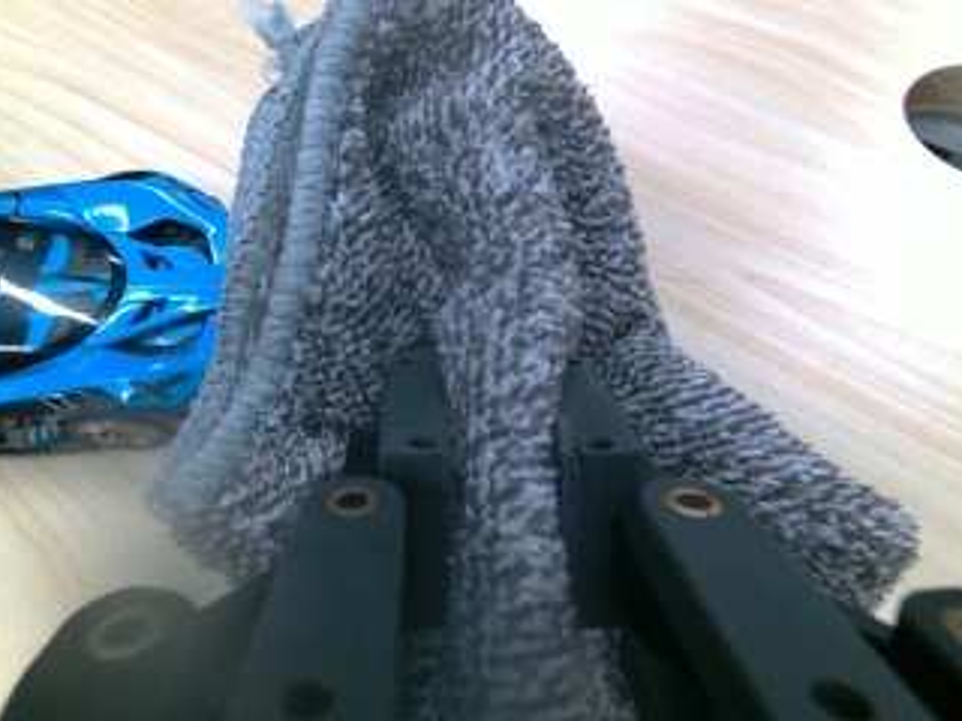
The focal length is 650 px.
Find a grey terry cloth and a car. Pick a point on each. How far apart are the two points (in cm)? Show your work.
Grey terry cloth: at (437, 223), depth ≈ 9.3 cm
Car: at (7, 310), depth ≈ 14.2 cm
Difference across the image ≈ 9.4 cm
Depth difference = 14.2 − 9.3 = 4.9 cm
Total distance = √(difference across the image² + depth difference²) = √(9.4² + 4.9²) = 10.6 cm
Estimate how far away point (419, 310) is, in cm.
9.6
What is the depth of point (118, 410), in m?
0.138
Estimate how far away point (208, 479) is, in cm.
8.6
